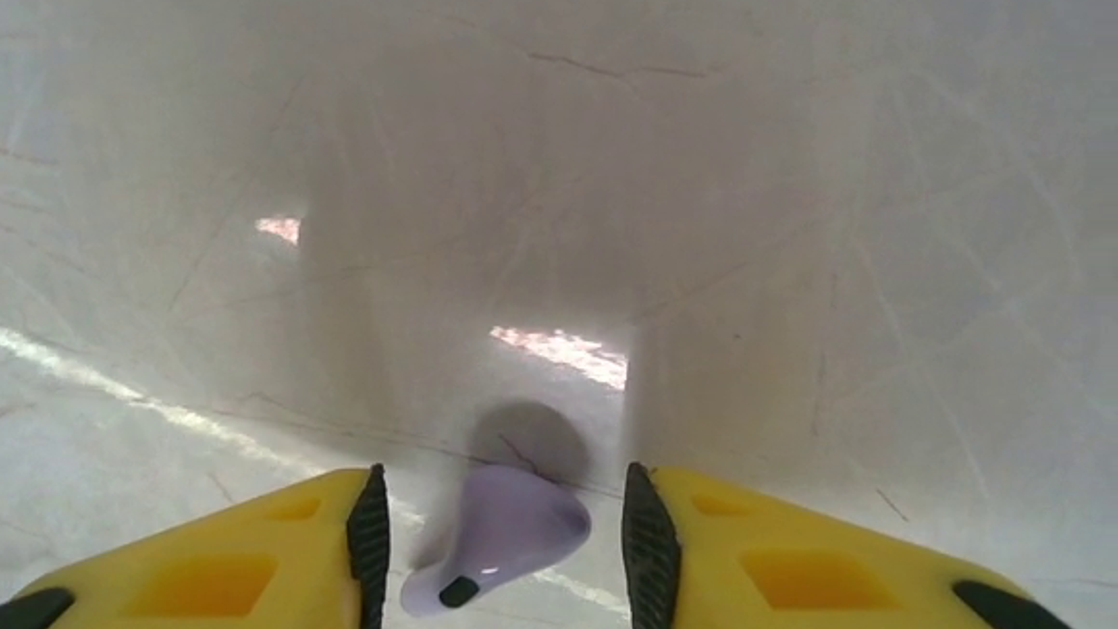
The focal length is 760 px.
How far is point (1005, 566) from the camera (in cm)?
9.6
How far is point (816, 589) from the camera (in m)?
0.070
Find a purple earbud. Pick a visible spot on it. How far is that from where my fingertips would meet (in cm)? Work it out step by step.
Where the fingertips would meet: at (504, 506), depth ≈ 9.3 cm
Purple earbud: at (521, 521), depth ≈ 9.6 cm
Ahead = object depth − fingertip depth = 9.6 − 9.3 = 0.3 cm
Right of the fingertips ≈ 0.2 cm
Down from the fingertips ≈ 0.3 cm
Straight-line distance = √(ahead² + right² + down²) = √(0.3² + 0.2² + 0.3²) = 0.5 cm
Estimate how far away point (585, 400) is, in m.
0.092
